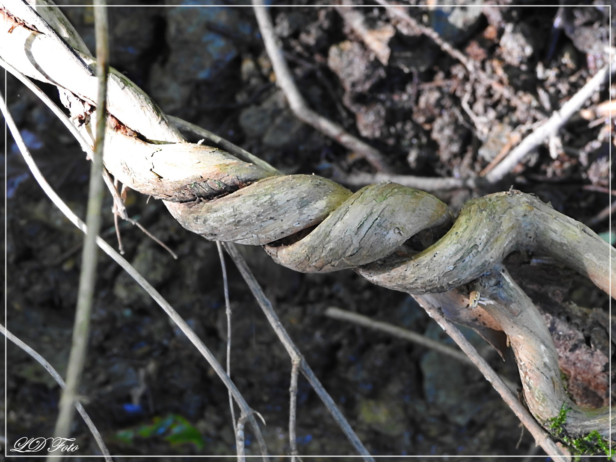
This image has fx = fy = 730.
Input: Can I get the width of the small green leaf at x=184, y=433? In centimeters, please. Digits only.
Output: 2.6
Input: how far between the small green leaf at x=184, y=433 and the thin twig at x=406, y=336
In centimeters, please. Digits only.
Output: 26.5
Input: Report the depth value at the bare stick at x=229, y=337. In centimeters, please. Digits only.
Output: 57.0
